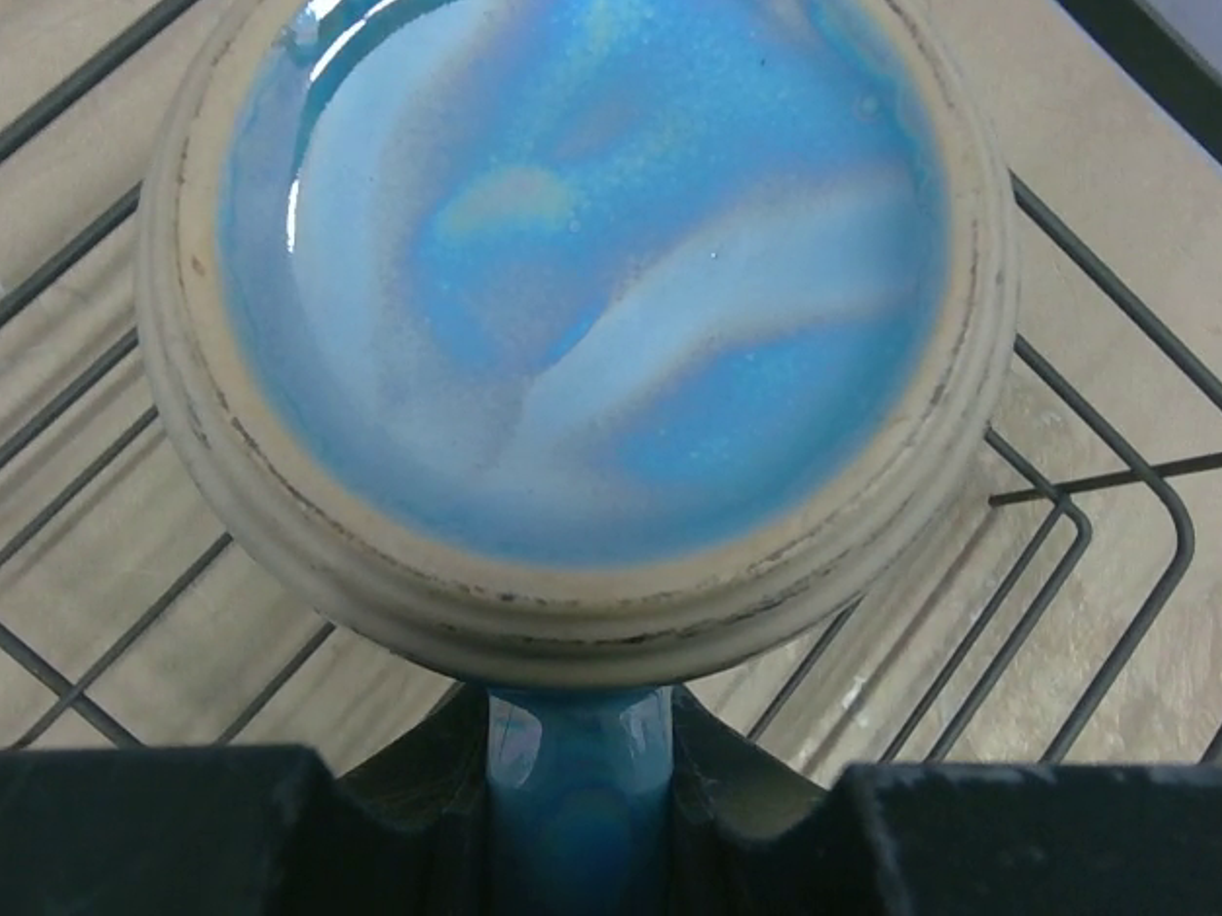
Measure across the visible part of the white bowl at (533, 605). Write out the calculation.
Real span ~ 7.8 cm
Edges: (141, 334), (1012, 334)
Apparent span = 1012 - 141 = 871 px
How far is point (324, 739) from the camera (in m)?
0.202
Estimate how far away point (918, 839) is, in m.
0.031
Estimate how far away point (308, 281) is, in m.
0.074
